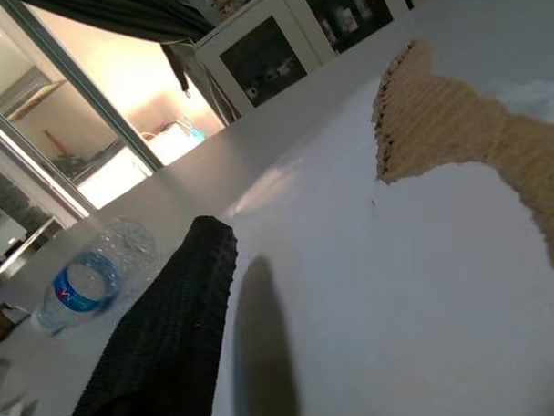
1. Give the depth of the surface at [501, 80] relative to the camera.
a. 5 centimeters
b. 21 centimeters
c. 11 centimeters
b.
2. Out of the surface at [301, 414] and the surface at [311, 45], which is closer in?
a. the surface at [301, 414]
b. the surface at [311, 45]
a.
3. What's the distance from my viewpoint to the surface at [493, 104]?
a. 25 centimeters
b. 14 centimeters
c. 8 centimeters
c.
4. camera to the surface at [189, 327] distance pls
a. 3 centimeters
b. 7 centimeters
b.
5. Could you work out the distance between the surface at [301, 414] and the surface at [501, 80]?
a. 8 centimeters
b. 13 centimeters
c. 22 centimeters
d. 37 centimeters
c.
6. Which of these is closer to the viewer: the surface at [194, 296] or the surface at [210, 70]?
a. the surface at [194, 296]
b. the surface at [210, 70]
a.
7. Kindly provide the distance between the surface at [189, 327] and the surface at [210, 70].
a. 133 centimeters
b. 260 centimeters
a.
